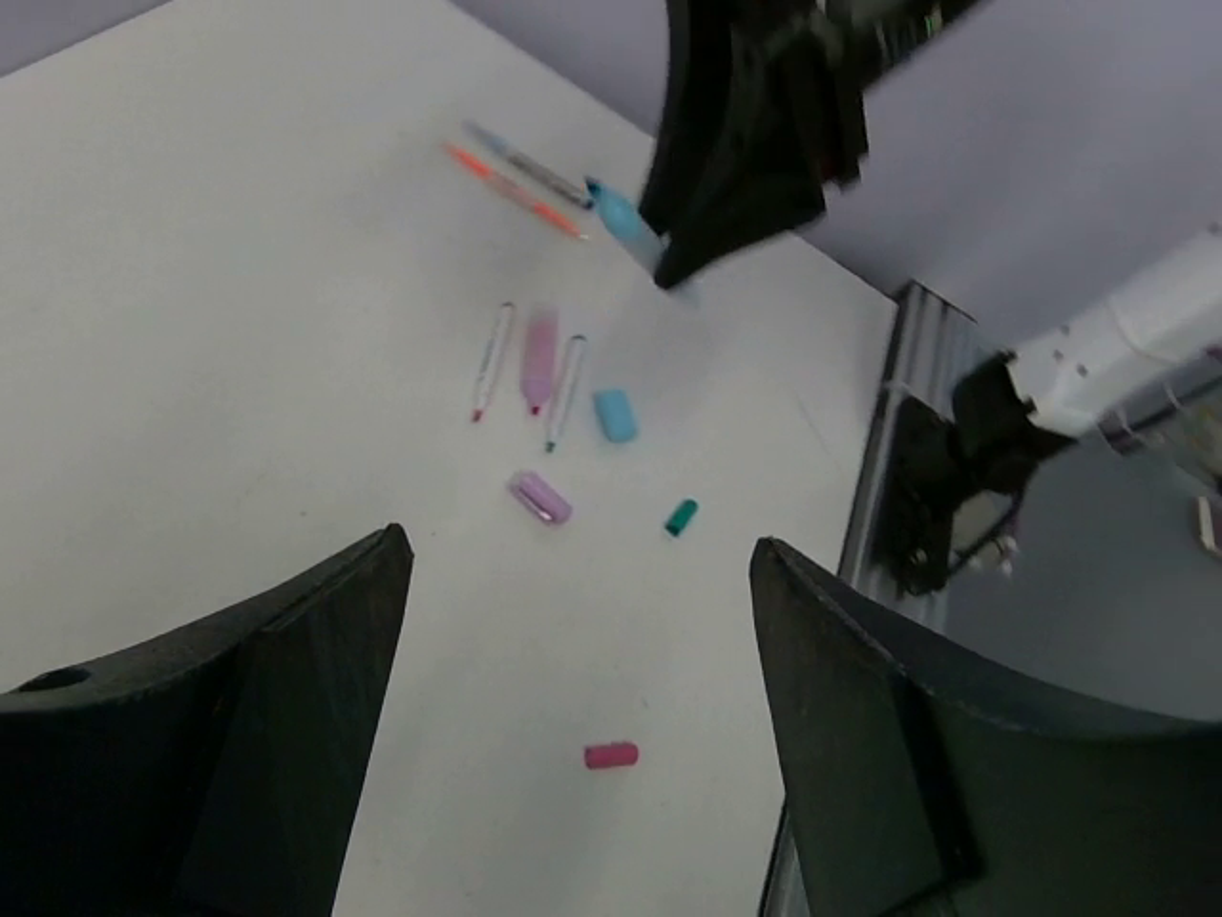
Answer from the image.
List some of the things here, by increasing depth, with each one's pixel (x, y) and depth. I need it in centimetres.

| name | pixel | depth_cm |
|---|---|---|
| red eraser | [606, 755] | 44.3 |
| purple eraser | [526, 486] | 49.8 |
| white pen | [495, 350] | 55.7 |
| blue eraser | [613, 411] | 56.0 |
| pink highlighter | [541, 339] | 57.4 |
| white pen | [575, 348] | 58.5 |
| orange pen | [501, 184] | 65.1 |
| gray pen | [573, 193] | 67.8 |

